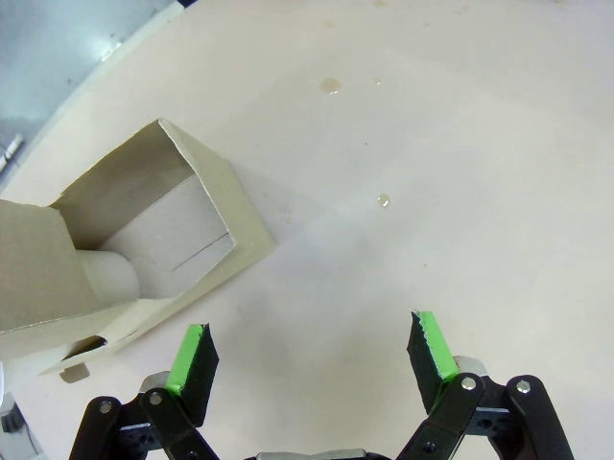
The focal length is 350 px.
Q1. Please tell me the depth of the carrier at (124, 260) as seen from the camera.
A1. approx. 10.1 inches

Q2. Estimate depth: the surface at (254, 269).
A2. approx. 9.7 inches

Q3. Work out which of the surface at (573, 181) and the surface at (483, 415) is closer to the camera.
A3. the surface at (483, 415)

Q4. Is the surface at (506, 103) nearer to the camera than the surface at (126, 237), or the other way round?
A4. the surface at (506, 103)

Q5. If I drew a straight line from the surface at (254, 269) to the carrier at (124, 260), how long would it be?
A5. approx. 4.4 inches

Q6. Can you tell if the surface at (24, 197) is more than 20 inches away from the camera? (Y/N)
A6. N

